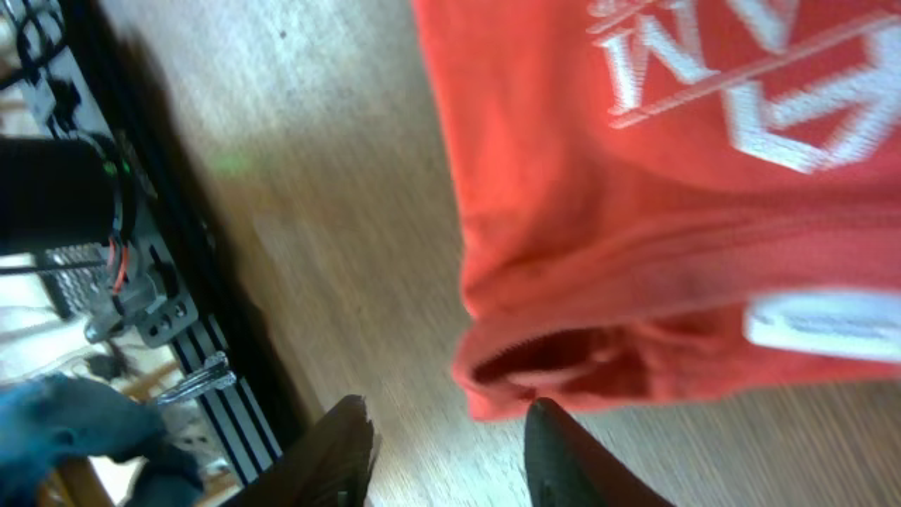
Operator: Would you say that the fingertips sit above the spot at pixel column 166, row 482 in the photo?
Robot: Yes.
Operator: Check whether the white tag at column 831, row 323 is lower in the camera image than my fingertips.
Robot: No.
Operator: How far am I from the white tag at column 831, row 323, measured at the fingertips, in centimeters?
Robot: I'd put it at 10.3 cm.
